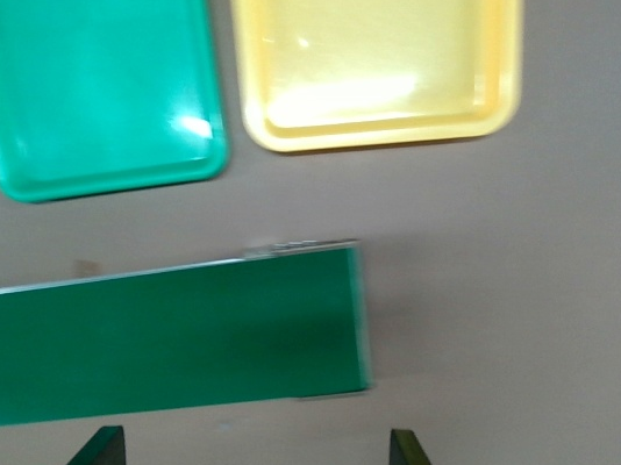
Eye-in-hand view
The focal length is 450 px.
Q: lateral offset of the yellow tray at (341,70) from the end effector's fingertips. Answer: right: 0.065 meters
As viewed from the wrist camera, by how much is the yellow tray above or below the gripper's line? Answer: up: 0.235 meters
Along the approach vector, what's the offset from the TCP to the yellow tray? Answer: 0.324 meters
